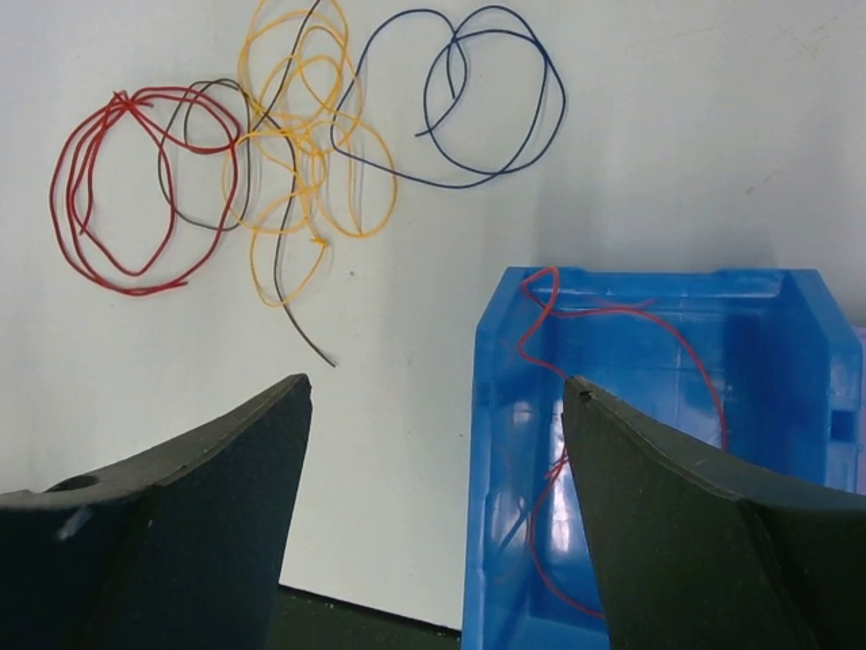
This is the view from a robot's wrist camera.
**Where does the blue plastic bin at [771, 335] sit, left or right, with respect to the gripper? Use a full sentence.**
To reach the blue plastic bin at [771, 335], the hand has to go right.

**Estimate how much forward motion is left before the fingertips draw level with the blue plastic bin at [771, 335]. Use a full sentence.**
The blue plastic bin at [771, 335] lies ahead of the gripper tips, along the gripper axis, by 8.9 centimeters.

